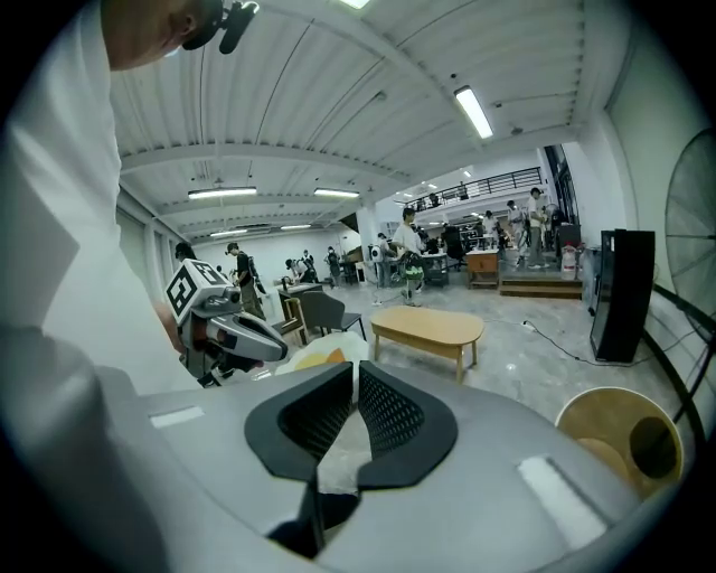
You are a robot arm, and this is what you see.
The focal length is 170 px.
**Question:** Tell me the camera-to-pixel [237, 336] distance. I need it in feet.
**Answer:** 0.6

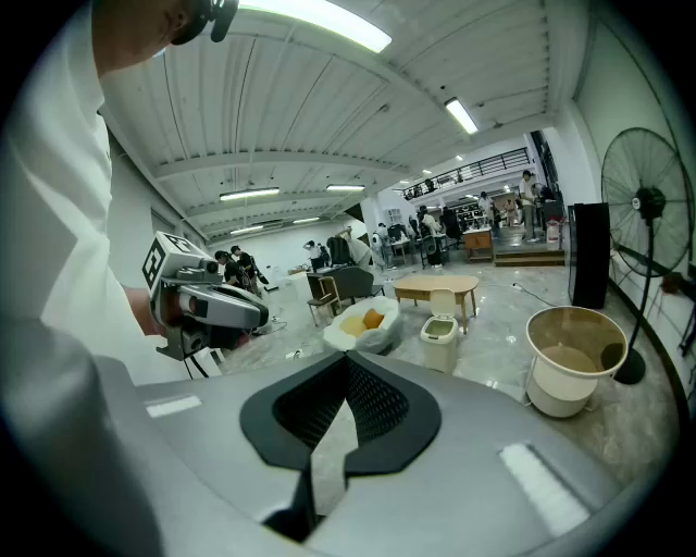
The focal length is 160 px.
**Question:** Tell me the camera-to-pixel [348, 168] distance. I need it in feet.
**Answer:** 12.0

